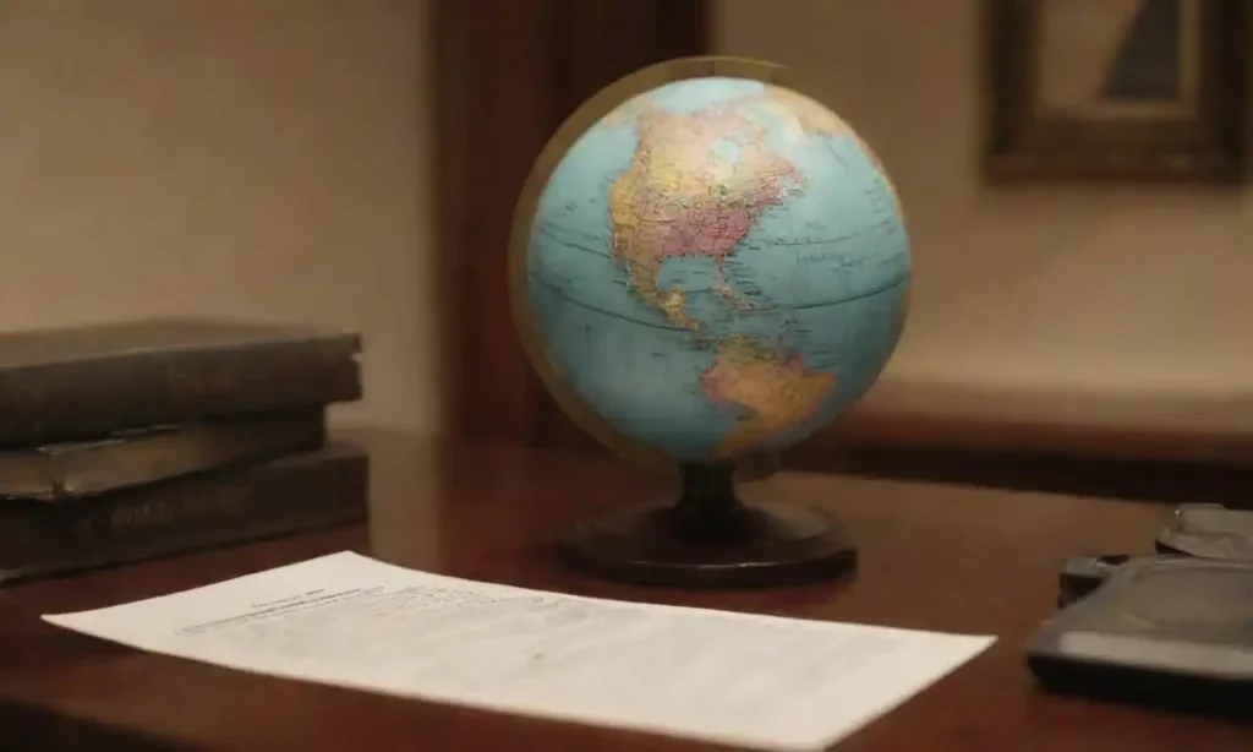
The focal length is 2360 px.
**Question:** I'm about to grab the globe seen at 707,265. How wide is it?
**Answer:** approximately 20.0cm

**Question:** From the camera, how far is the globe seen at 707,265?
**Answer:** approximately 114.8cm

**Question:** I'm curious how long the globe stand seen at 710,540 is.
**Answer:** approximately 15.1cm

